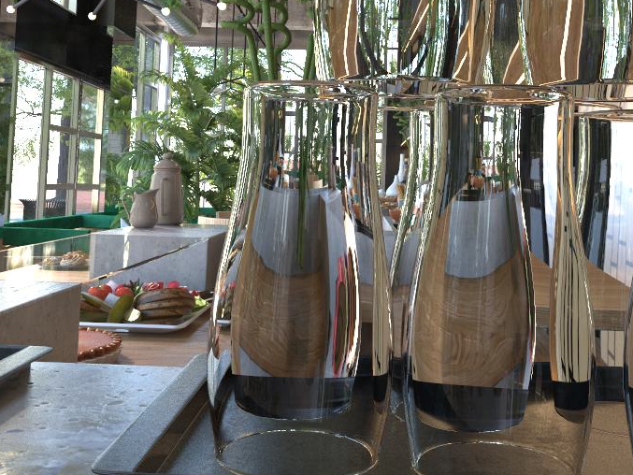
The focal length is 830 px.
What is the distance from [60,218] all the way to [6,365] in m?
9.66

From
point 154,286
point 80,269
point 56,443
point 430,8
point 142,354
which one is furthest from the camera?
point 154,286

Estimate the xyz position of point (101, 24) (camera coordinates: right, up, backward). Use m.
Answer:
(-2.78, 2.74, -10.58)

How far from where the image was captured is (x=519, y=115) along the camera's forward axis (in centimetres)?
42

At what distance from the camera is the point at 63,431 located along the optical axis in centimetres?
53

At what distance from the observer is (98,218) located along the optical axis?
10.6 meters

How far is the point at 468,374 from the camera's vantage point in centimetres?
42

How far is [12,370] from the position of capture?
60 centimetres

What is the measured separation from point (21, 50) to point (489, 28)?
9050mm

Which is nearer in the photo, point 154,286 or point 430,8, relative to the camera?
point 430,8

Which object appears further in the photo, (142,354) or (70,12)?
(70,12)

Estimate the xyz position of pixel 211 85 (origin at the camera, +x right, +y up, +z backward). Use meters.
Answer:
(-1.47, 2.13, -11.56)

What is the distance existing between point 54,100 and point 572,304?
10.2m

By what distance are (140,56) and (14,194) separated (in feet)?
16.9

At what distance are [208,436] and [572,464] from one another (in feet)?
0.69

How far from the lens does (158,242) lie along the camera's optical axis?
6.54 ft

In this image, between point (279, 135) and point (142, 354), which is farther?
point (142, 354)

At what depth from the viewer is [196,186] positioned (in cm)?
1101

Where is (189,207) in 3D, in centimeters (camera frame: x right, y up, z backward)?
(-158, 39, -1044)

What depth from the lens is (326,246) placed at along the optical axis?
44cm

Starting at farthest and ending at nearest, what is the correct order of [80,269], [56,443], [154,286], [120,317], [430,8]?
[154,286] > [120,317] > [80,269] > [56,443] > [430,8]

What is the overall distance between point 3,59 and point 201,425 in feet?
25.1

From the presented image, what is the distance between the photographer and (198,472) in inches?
18.0
